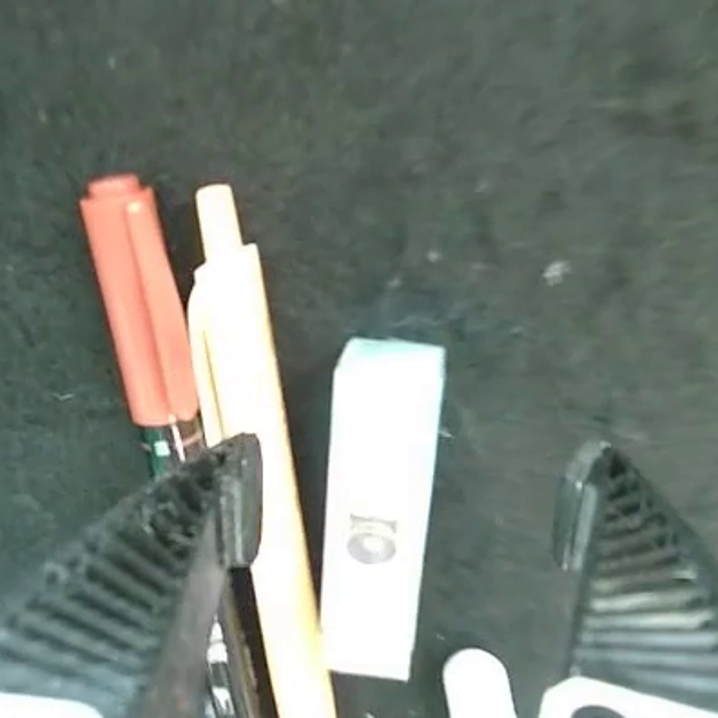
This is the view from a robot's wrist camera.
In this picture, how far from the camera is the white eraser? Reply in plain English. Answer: I'd say 0.149 meters.
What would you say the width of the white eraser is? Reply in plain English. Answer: It measures about 0.018 meters.
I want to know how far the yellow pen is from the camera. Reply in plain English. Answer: 0.141 meters or so.
